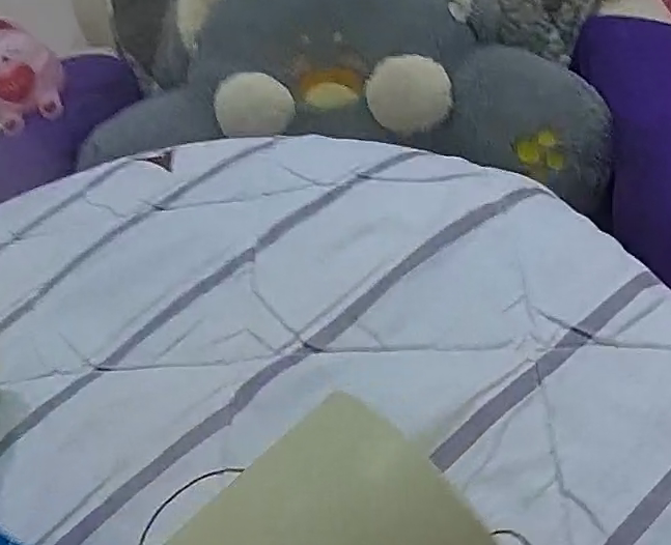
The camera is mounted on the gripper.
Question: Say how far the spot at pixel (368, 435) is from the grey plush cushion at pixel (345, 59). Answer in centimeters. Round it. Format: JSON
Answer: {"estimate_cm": 66}

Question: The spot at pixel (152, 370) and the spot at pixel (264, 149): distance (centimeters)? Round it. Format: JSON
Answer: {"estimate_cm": 15}

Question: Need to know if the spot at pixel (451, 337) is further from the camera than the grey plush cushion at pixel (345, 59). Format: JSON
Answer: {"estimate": false}

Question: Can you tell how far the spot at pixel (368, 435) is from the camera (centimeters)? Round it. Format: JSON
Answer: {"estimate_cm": 12}

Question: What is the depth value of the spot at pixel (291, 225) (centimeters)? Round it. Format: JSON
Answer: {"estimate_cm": 29}

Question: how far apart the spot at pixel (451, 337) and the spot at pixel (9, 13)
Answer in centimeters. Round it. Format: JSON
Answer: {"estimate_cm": 124}

